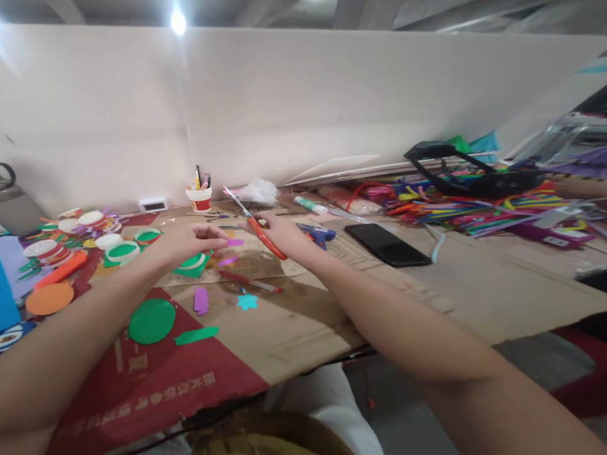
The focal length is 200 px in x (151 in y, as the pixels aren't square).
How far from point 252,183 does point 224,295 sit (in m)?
0.392

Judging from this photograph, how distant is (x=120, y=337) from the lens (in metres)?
0.207

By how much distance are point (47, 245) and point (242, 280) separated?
1.301 feet

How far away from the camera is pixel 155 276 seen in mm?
197

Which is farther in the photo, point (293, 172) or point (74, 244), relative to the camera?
point (293, 172)

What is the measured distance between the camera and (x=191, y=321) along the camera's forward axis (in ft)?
0.837

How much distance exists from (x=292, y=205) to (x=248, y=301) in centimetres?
42.0

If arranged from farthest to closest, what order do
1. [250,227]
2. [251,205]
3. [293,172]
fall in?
[293,172] → [251,205] → [250,227]

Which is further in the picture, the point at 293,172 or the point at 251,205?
the point at 293,172

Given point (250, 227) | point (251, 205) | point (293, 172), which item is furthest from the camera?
point (293, 172)

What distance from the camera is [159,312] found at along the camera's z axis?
248mm

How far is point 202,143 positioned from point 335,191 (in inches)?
18.32

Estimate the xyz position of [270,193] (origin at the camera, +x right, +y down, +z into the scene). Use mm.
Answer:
(-91, -130, 571)

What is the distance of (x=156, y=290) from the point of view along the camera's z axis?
27.8 cm

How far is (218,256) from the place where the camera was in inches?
15.08

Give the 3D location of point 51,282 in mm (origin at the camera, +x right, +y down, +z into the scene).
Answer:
(-435, 134, 229)

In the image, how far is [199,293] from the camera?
295 millimetres

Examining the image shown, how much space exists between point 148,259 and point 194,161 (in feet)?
1.299

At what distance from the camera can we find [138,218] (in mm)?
462

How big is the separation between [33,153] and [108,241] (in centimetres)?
32.5

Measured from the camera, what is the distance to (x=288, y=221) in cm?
34.1

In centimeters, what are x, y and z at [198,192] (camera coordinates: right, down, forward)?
(-26.7, -12.5, 47.6)

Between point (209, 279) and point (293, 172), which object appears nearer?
point (209, 279)
